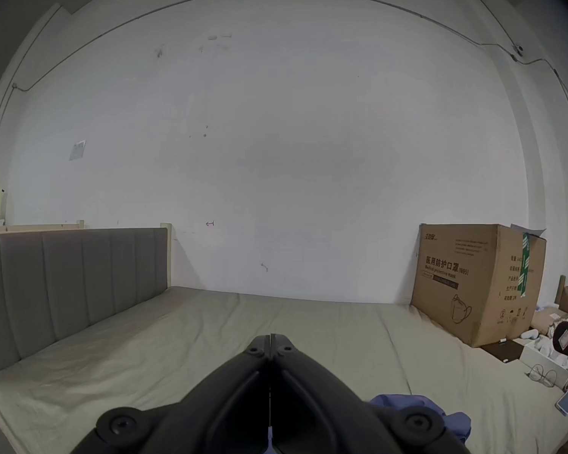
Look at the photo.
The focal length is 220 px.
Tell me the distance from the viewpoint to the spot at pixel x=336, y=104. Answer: Roughly 119.6 centimetres.
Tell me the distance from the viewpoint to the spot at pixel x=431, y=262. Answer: Roughly 102.5 centimetres.
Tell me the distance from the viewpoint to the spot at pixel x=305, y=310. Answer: Roughly 97.6 centimetres.
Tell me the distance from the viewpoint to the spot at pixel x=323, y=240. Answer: Roughly 118.6 centimetres.
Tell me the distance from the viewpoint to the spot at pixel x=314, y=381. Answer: Roughly 6.4 centimetres.
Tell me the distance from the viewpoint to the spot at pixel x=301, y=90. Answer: Roughly 120.1 centimetres.
